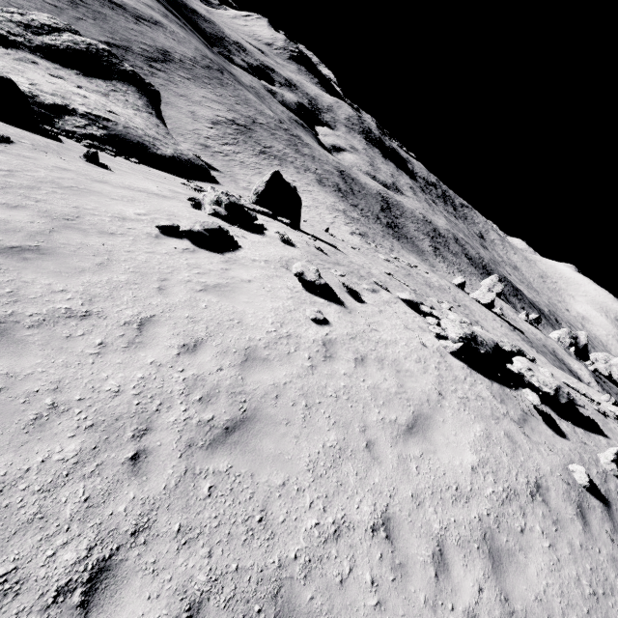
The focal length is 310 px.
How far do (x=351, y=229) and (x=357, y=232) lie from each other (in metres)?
1.32

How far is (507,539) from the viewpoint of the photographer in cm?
593

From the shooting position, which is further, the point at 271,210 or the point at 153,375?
the point at 271,210

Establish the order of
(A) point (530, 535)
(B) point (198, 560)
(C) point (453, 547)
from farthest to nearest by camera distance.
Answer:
(A) point (530, 535), (C) point (453, 547), (B) point (198, 560)

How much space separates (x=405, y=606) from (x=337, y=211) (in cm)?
4656

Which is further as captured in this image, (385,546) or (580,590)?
(580,590)

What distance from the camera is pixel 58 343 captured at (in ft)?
17.4

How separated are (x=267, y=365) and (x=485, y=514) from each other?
17.3 ft

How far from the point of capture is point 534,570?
5676 mm

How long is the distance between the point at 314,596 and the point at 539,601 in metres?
4.25

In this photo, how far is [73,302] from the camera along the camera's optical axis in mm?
6055

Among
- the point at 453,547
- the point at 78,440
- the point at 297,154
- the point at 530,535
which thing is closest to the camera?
the point at 78,440

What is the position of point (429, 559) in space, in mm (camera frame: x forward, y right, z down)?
(5176, 2014, 4197)

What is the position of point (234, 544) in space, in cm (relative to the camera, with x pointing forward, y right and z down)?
(418, -101, 318)

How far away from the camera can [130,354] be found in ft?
18.6

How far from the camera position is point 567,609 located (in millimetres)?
5371

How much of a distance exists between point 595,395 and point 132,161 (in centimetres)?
3373

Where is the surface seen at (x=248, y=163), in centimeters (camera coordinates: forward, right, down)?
(4538, -886, -2134)

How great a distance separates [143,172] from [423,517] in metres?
18.8

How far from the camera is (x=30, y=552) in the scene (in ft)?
11.0

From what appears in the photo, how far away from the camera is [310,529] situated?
15.5ft

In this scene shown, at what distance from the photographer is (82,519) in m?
3.73

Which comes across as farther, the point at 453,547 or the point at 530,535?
the point at 530,535
